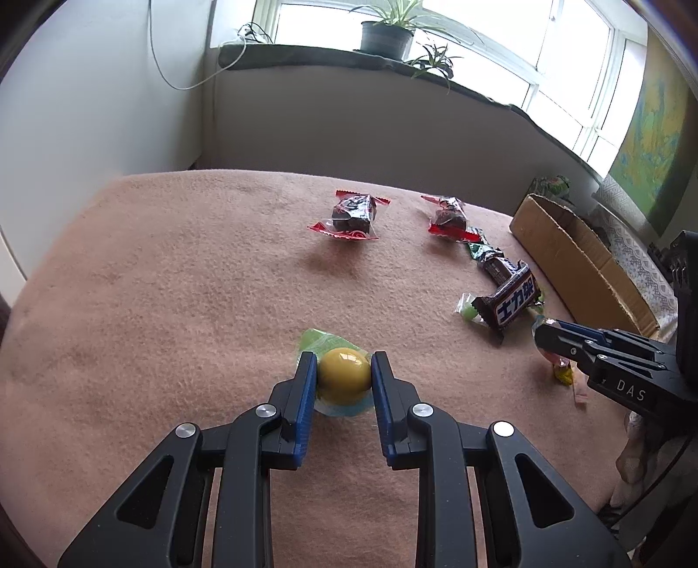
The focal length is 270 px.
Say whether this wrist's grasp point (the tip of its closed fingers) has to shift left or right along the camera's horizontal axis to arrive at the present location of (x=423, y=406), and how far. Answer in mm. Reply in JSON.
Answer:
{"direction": "right", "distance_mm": 26}

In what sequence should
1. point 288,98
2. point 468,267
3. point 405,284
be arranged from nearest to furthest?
point 405,284 → point 468,267 → point 288,98

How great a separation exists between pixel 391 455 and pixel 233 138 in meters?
0.776

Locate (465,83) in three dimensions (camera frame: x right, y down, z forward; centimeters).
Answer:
(70.2, -119.6, 108.3)

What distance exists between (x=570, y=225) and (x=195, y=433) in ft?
1.781

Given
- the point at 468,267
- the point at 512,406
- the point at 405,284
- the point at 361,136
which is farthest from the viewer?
the point at 361,136

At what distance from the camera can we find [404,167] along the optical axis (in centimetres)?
72.5

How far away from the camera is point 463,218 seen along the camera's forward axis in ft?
0.810

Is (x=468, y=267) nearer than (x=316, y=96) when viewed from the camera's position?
Yes

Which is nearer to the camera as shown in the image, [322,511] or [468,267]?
[322,511]

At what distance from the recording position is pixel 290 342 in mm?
154

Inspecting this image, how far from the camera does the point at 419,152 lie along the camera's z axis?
0.692m

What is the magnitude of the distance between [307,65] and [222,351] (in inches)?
26.66

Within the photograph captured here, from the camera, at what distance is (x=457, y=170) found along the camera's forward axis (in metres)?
0.741

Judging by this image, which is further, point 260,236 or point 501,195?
point 501,195

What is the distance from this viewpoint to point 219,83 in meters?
0.477

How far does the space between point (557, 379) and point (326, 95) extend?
0.723 m

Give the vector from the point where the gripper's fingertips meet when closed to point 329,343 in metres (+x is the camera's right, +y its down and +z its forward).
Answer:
(-0.007, -0.008, 0.004)

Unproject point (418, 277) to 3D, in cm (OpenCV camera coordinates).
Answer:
(6.2, -1.1, 21.7)

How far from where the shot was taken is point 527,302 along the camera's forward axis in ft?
0.619

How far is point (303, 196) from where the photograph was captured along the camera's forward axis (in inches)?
10.50

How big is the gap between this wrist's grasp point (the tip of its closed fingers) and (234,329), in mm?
70

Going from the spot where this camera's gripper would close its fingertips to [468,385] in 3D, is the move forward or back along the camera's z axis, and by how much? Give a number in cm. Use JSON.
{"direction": "forward", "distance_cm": 2.3}

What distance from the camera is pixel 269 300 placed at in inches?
6.77

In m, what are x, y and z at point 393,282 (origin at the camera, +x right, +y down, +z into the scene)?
(0.039, -0.007, 0.207)

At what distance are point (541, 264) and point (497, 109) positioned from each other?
24.81 inches

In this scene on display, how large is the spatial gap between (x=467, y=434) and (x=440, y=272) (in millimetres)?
176
